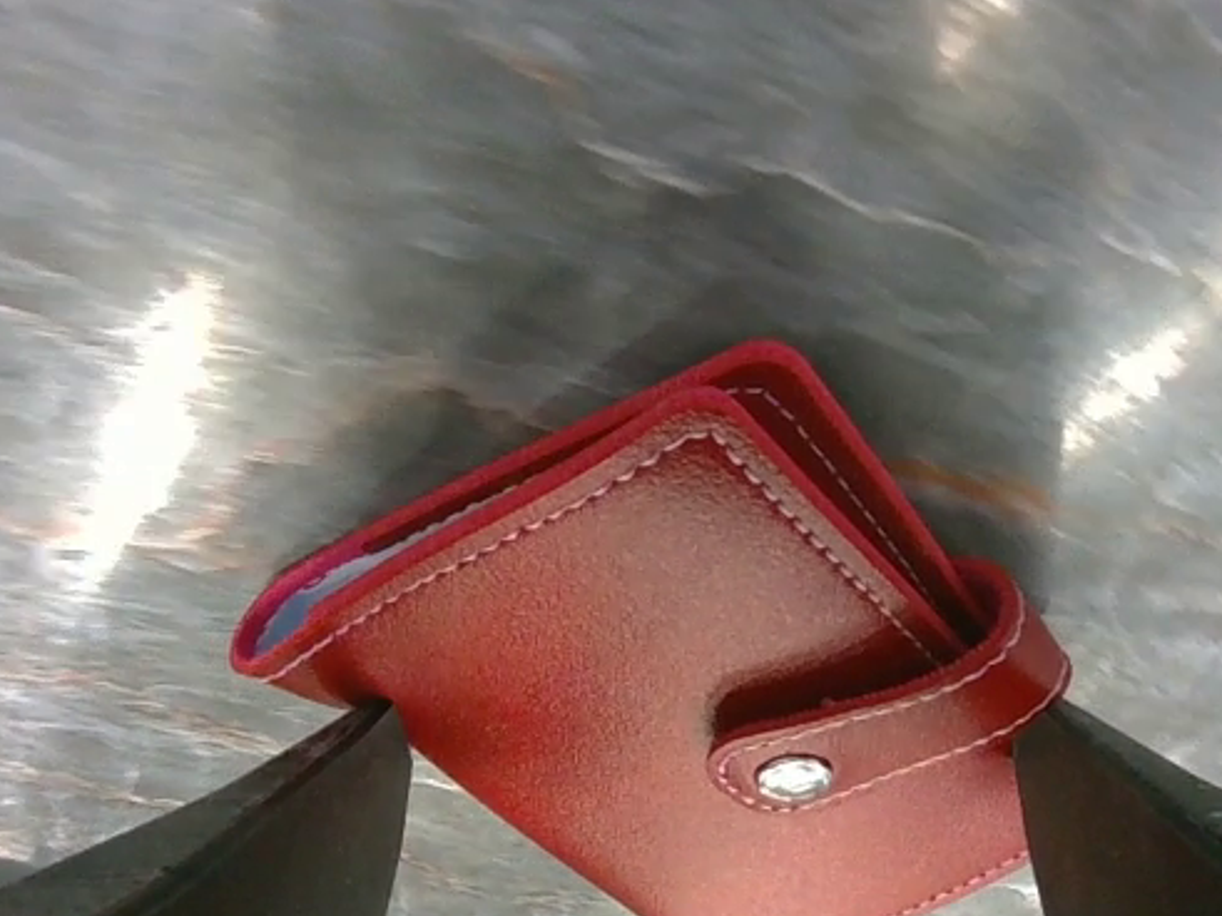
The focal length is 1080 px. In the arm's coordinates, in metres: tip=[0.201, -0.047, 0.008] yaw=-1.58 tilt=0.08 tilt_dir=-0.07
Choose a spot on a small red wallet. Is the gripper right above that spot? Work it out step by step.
Small red wallet: at (670, 633)
Going straight down, the gripper lands at: (714, 722)
Gap right in the picture ≈ -0.005 m
Gap up in the picture ≈ 0.027 m
Picture right, in the arm's axes = (cos(yaw), sin(yaw)) = (cos(-1.58), sin(-1.58)) = (-0.009, -1.000)
Picture up, in the arm's axes = (-sin(yaw), cos(yaw)) = (1.000, -0.009)
Move = gap right × picture right + gap up × picture up = -0.005 × (-0.009, -1.000) + 0.027 × (1.000, -0.009) = (0.027, 0.005) m
Target = tip + move = (0.201, -0.047) + (0.027, 0.005) = (0.228, -0.042) m
Length of the move = √(0.027² + 0.005²) = 0.027 m
Lined up (within 0.02 m)? 0.027 ≥ 0.02, so no
